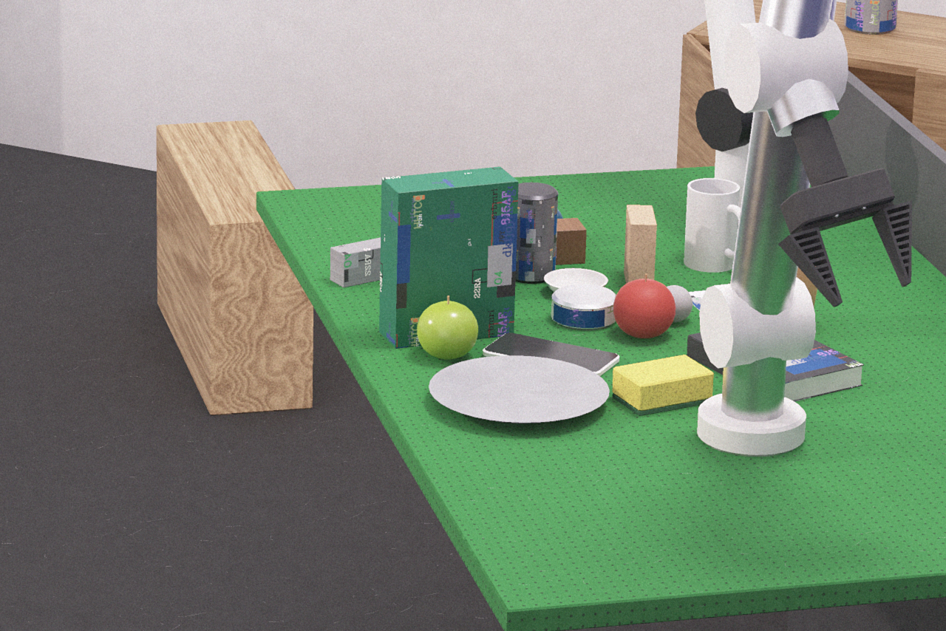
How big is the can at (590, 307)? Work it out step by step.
Actual size ≈ 7.9 cm
Endpoints: (551, 307), (613, 307)
Size in the image = 613 - 551 = 62 px
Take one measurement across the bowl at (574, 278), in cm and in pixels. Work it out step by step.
Actual size ≈ 7.8 cm
Endpoints: (546, 281), (604, 276)
Size in the image = √((604 - 546)² + (281 - 276)²) = 58 px
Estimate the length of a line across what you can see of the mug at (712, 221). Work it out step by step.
Actual size ≈ 12.9 cm
Endpoints: (710, 272), (714, 179)
Size in the image = √((714 - 710)² + (272 - 179)²) = 93 px
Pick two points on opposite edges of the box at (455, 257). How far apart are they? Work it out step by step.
Actual size ≈ 17.0 cm
Endpoints: (381, 256), (515, 258)
Size in the image = √((515 - 381)² + (258 - 256)²) = 134 px
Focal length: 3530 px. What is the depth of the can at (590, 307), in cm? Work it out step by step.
Distance = focal length × actual size / size in the image = 3530 × 7.9 / 62 = 449.8 cm
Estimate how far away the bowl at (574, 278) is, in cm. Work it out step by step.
Distance = focal length × actual size / size in the image = 3530 × 7.8 / 58 = 474.7 cm
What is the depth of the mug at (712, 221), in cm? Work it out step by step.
Distance = focal length × actual size / size in the image = 3530 × 12.9 / 93 = 489.6 cm
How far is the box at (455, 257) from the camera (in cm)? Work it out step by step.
Distance = focal length × actual size / size in the image = 3530 × 17.0 / 134 = 447.8 cm
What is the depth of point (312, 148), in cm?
775.0
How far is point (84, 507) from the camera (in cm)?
618.8
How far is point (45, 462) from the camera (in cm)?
636.9
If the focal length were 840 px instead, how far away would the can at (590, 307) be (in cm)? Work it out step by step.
Distance = focal length × actual size / size in the image = 840 × 7.9 / 62 = 107.0 cm
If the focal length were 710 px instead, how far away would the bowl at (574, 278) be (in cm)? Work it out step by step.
Distance = focal length × actual size / size in the image = 710 × 7.8 / 58 = 95.5 cm
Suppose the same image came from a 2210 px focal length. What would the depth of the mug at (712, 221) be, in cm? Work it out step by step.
Distance = focal length × actual size / size in the image = 2210 × 12.9 / 93 = 306.5 cm
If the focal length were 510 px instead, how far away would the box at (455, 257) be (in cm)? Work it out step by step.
Distance = focal length × actual size / size in the image = 510 × 17.0 / 134 = 64.7 cm
